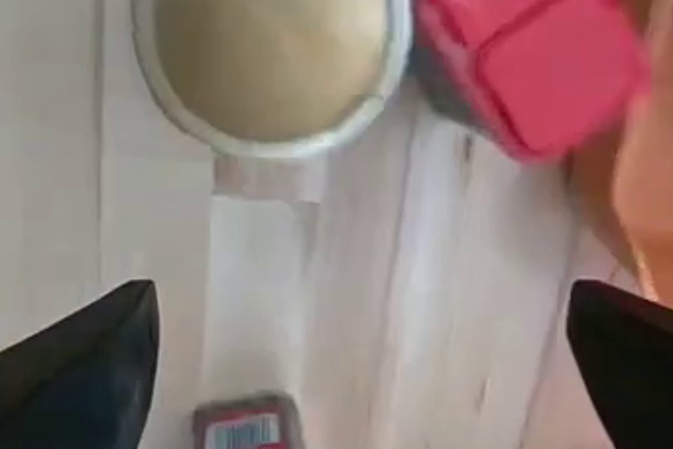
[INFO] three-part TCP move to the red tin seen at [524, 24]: right 4 cm, up 4 cm, forward 7 cm
